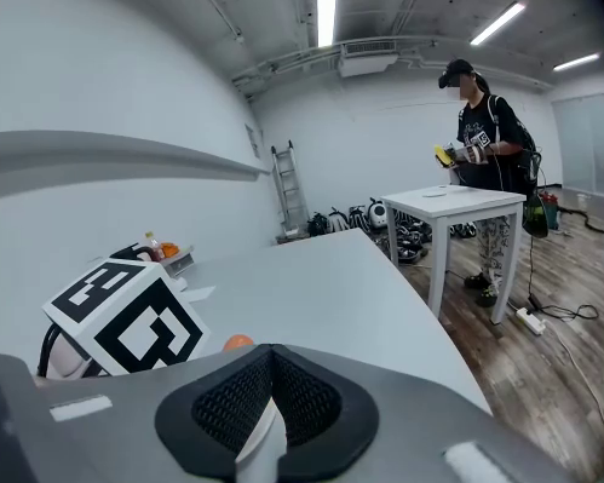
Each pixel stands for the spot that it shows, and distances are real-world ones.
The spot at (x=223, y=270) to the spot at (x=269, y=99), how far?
331.1 cm.
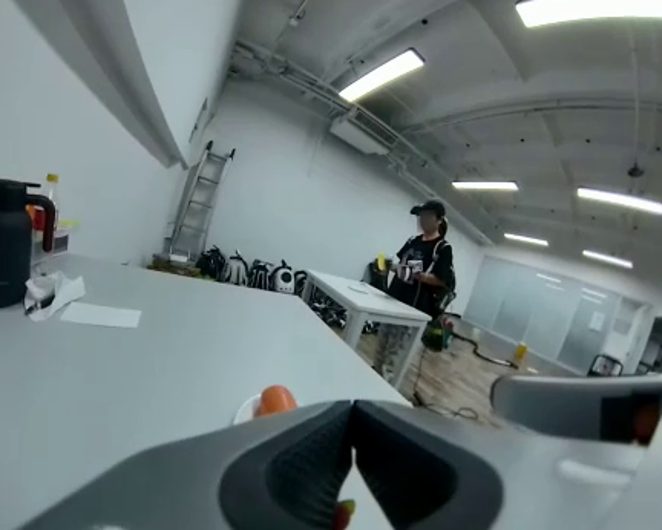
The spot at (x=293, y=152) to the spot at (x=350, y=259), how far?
194.0 cm.
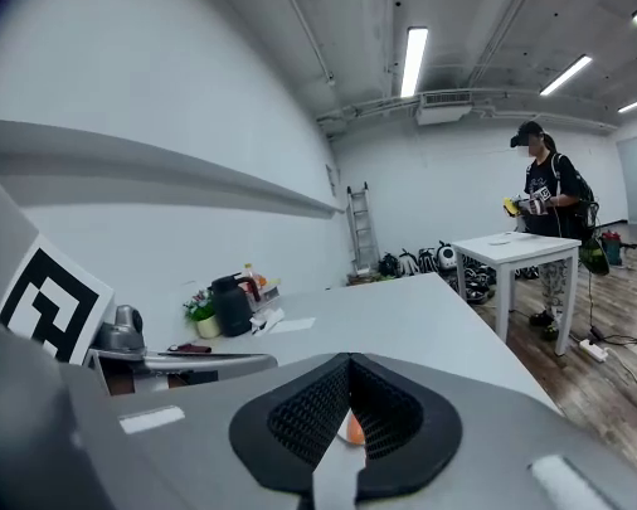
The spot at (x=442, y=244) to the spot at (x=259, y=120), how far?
281.0 cm.
